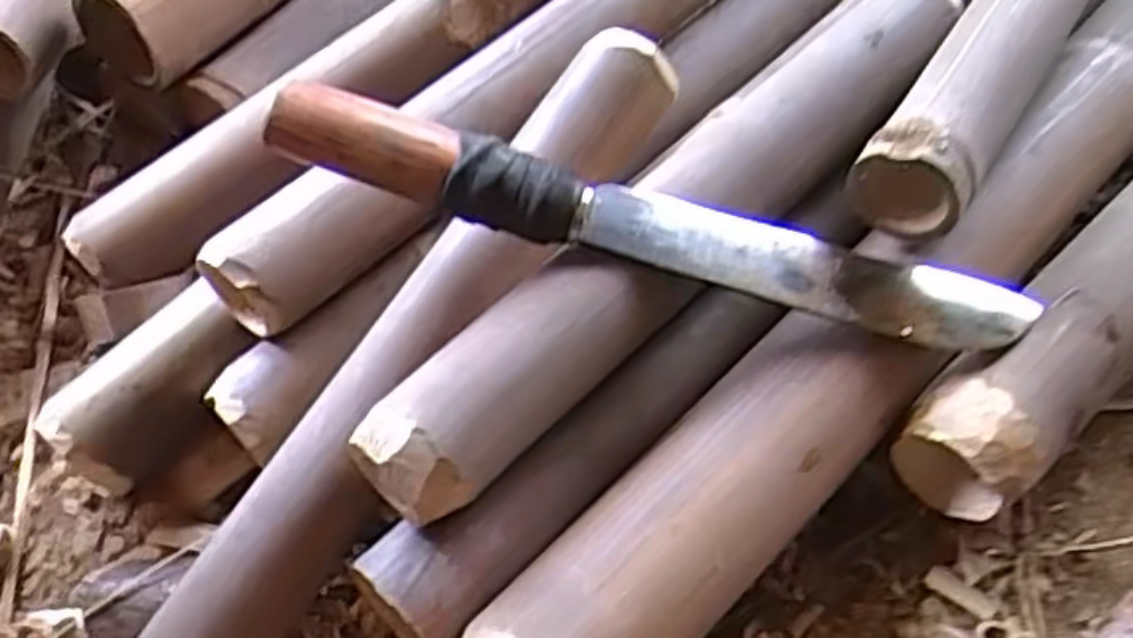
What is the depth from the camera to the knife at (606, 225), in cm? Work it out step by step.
Edges: (269, 118), (1021, 337)
Physical span across the view ~ 34.1 cm
Span in the image = sqrt((1021 - 269)**2 + (337 - 118)**2) = 783 px
Focal length ~ 1000 px
Distance from the camera = focal length * physical span / span in the image = 1000 * 34.1 / 783 = 43.6 cm
